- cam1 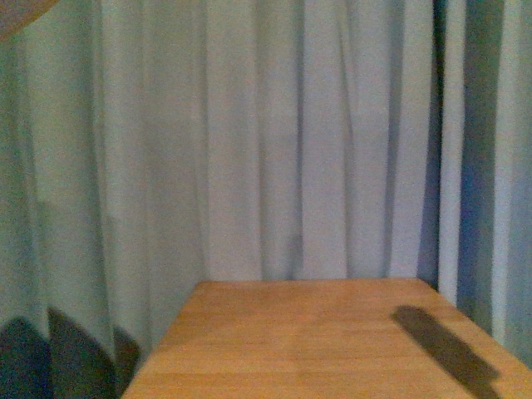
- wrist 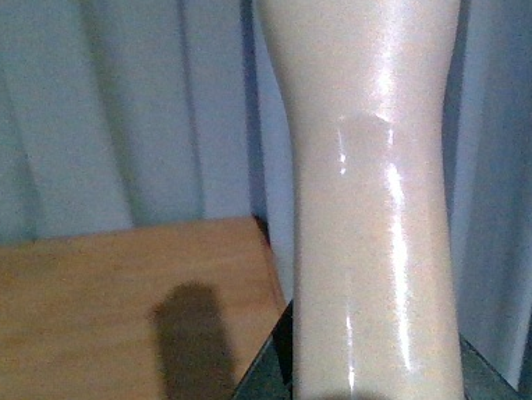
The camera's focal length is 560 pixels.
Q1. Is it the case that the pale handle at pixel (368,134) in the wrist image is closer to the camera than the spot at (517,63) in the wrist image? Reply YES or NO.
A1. YES

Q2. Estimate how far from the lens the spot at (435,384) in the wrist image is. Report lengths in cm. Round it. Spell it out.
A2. Seven centimetres

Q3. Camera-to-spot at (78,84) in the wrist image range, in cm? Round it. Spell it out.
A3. Sixty-two centimetres

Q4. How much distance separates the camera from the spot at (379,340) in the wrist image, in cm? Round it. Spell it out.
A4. Seven centimetres

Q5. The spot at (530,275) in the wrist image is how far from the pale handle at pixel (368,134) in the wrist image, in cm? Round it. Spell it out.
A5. Seventy-six centimetres

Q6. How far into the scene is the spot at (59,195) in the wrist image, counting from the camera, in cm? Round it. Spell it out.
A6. Sixty-eight centimetres

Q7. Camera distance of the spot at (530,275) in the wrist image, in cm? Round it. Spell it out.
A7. Seventy-four centimetres

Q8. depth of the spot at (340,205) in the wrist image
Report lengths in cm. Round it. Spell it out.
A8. Eight centimetres

